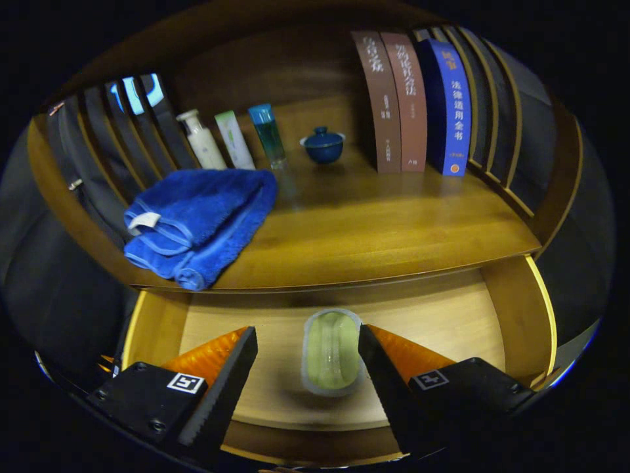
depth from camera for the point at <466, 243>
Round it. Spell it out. Seventeen centimetres.
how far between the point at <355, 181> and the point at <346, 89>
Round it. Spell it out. Twenty-three centimetres.
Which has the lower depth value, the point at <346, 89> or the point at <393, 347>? The point at <393, 347>.
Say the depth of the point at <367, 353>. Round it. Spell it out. Twelve centimetres.
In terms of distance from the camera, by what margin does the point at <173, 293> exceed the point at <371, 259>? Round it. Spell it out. Nine centimetres.
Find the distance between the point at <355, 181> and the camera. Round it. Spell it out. Twenty-nine centimetres.
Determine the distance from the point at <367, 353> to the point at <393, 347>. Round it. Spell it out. Three centimetres.
